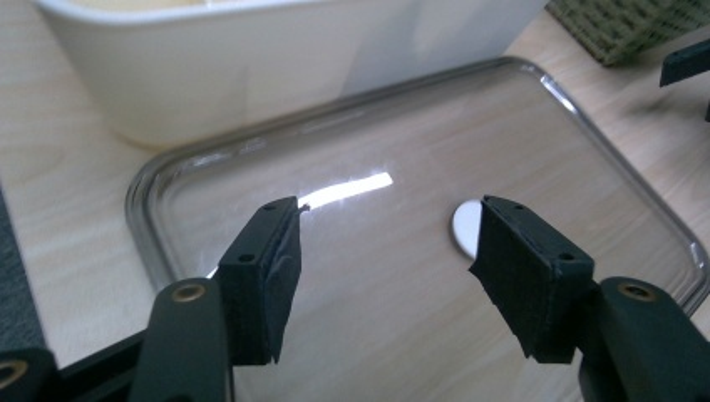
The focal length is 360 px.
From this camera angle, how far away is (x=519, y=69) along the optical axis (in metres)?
0.285

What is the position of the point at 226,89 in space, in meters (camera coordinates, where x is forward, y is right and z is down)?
(0.156, -0.055, -0.048)

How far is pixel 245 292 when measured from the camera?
7.1 centimetres

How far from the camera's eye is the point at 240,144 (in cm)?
18.4

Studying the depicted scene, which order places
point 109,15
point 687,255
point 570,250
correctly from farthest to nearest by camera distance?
point 687,255 > point 109,15 > point 570,250

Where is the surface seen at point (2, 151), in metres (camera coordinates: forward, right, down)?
(0.152, -0.149, -0.021)

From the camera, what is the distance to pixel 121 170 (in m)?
0.162

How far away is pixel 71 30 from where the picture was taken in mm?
107

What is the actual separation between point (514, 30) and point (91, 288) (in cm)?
28.8

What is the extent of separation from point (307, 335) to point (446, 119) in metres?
0.158

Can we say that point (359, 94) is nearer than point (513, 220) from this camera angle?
No

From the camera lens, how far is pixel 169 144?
17.1 cm

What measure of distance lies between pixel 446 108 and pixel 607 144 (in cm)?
13.6

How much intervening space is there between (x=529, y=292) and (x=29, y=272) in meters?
0.170

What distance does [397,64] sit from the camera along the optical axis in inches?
8.31

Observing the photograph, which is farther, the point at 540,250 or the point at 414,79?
the point at 414,79

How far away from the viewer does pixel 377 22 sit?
6.61 inches
